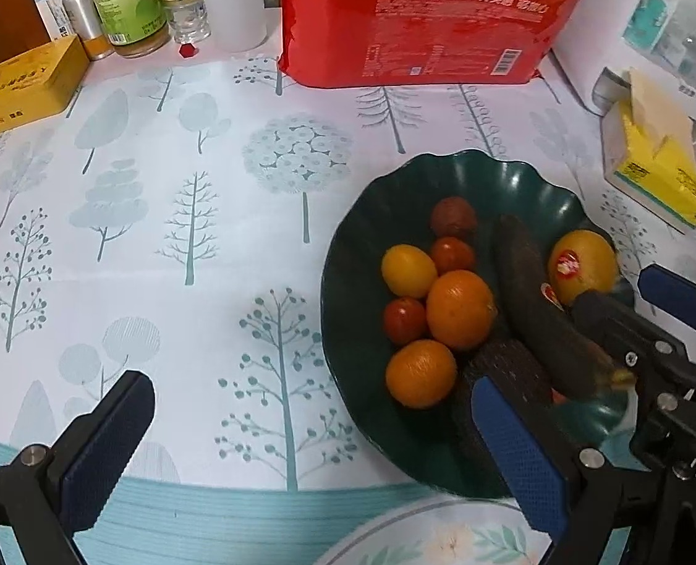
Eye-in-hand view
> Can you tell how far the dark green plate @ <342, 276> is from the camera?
About 9.0 inches from the camera.
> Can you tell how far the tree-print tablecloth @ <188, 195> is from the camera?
About 10.6 inches from the camera.
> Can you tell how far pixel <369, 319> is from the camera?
About 9.1 inches from the camera.
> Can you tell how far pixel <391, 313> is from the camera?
About 8.7 inches from the camera.
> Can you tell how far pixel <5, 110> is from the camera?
About 10.4 inches from the camera.
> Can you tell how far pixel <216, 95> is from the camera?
About 12.3 inches from the camera.
